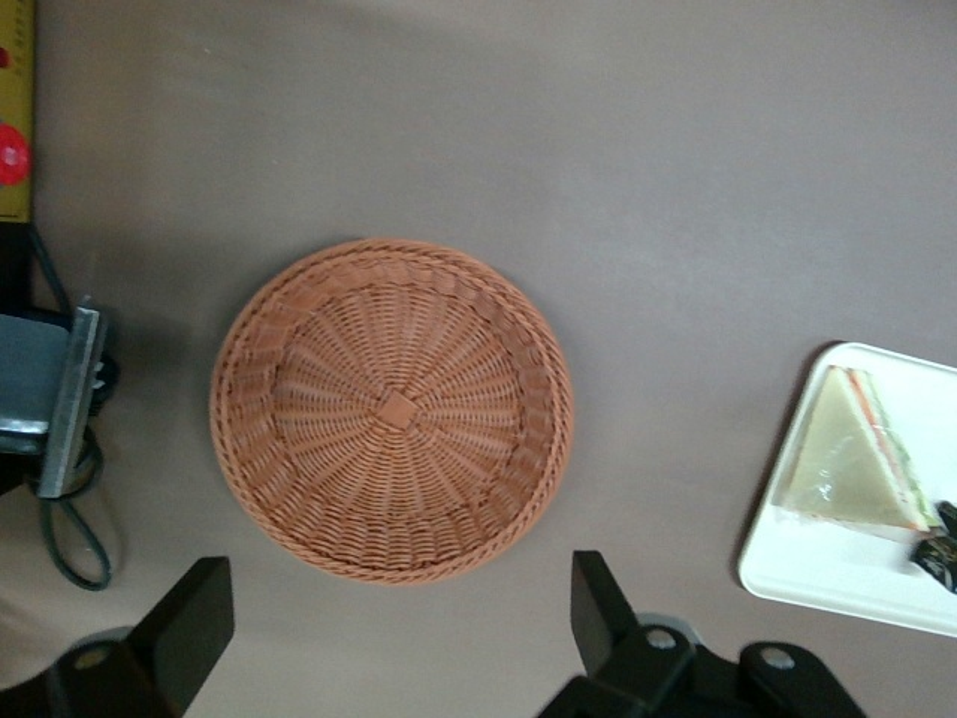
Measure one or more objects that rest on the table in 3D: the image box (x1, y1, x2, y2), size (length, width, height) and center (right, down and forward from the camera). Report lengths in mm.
1. round wicker basket: [211, 238, 573, 583], [284, 282, 61], [-70, 47, 497] mm

